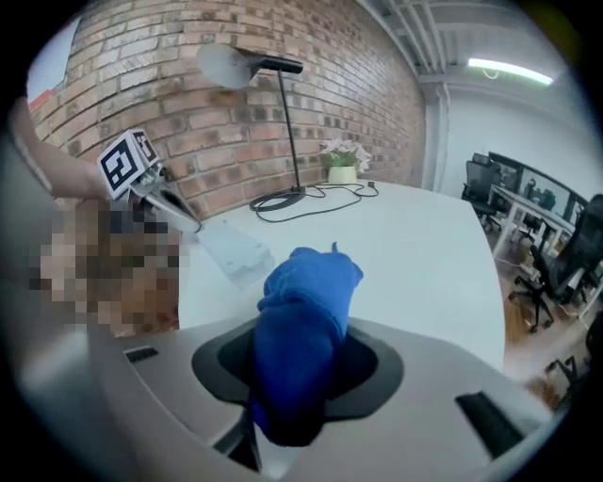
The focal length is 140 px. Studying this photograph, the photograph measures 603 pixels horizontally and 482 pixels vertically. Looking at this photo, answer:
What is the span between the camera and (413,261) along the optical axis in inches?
6.09

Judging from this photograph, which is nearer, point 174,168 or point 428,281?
point 428,281

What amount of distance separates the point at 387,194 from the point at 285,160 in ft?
1.258

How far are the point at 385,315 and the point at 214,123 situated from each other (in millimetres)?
547

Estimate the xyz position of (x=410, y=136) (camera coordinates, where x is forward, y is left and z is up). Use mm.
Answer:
(1305, -1420, 1324)

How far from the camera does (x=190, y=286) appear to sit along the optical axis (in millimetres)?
156

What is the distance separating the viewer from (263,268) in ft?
0.553

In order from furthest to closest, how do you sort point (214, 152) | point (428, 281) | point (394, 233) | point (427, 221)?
1. point (214, 152)
2. point (427, 221)
3. point (394, 233)
4. point (428, 281)

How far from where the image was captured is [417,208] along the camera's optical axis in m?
0.300

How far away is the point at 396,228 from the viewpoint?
0.750 ft

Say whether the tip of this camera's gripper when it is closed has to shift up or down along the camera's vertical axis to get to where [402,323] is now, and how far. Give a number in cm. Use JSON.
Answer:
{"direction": "down", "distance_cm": 1.9}

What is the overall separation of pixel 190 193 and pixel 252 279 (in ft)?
1.182

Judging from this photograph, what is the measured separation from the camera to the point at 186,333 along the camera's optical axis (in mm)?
104

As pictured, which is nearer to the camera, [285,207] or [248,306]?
[248,306]

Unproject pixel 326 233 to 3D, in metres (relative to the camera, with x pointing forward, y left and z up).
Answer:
(0.237, -0.045, 0.010)

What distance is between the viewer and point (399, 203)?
334 millimetres

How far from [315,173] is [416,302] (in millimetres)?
611

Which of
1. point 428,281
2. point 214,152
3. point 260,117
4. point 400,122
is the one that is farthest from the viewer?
point 400,122

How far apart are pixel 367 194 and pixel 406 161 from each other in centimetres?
172.7

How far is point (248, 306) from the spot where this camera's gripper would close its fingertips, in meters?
0.053

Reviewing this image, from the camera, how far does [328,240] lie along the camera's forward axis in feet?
0.718

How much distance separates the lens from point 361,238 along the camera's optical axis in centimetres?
21.3

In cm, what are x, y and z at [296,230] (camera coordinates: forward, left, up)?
(25.9, 0.7, 1.8)

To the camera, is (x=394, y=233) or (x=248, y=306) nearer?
(x=248, y=306)

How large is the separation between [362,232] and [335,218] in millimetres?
73

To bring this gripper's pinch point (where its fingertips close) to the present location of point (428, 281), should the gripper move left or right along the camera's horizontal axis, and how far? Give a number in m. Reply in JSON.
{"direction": "right", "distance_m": 0.152}

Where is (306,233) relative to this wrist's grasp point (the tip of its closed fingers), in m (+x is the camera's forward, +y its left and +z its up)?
(0.137, -0.019, 0.063)
